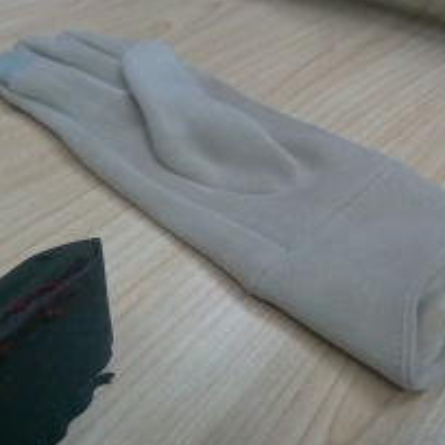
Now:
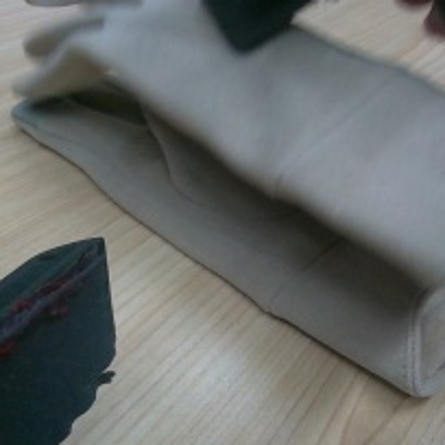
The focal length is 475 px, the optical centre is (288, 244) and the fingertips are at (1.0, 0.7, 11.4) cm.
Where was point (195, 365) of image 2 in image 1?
[171, 350]
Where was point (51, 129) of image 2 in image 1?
[25, 91]
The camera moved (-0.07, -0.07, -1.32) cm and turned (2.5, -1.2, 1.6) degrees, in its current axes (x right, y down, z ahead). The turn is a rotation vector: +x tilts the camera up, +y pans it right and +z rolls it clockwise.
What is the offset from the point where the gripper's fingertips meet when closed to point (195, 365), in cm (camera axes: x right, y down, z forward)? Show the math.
In image 1: (171, 350)
Lens distortion: small
With the camera's turn undone = (171, 350) rotated by (-2.5, 1.2, -1.6) degrees = (184, 375)
Parallax in x = 184 − 195 = -11 px
Pixels from centre = 184 − 288 = -104 px
Depth = (focal length × move right − pixels from centre × move ahead) ÷ parallax = (475 × (-0.07) − (-104) × (-1.32)) ÷ (-11) = (-33.25 − 137.28) ÷ (-11) = -170.53 ÷ (-11) = 15.5 cm
Right of the camera = (x − centre x) × depth ÷ focal length = (195 − 288) × 15.5 ÷ 475 = -3.0 cm
Down from the camera = (y − centre y) × depth ÷ focal length = (365 − 244) × 15.5 ÷ 475 = 3.9 cm
Offset = (right, down, depth) − fingertips = (-3.0, 3.9, 15.5) − (1.0, 0.7, 11.4) = (-4.0, 3.2, 4.1) cm
Between the fingers? no
